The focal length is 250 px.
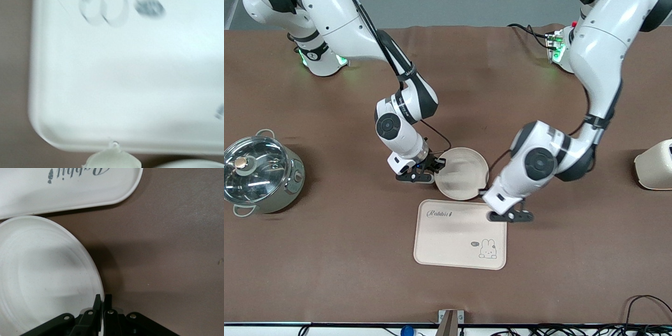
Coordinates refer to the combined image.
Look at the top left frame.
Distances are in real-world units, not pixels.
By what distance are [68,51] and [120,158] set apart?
132 millimetres

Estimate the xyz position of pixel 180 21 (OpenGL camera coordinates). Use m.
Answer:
(0.066, 0.060, -0.241)

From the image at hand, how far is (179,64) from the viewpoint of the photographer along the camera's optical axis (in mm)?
245

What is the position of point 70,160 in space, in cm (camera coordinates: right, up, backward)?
(-4.2, -7.8, -24.8)

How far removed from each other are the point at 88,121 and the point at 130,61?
7.1 centimetres

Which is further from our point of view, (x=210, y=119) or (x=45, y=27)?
(x=210, y=119)

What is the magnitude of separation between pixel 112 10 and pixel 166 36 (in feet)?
0.188

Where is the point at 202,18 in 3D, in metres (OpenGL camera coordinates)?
(0.089, 0.064, -0.243)

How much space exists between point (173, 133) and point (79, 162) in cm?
10.1

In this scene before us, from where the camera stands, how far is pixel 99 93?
0.788 ft

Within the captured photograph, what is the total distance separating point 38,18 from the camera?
0.760 ft

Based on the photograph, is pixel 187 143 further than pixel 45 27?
Yes

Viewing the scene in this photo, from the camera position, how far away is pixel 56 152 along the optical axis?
0.246m

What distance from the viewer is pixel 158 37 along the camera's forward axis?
24.1 centimetres

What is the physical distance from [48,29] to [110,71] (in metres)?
0.067

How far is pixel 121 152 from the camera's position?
0.140 m

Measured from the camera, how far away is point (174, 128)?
25.0 cm

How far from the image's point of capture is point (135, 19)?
0.237 metres

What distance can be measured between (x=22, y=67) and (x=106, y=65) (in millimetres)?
78

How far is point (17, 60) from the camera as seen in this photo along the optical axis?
0.236m
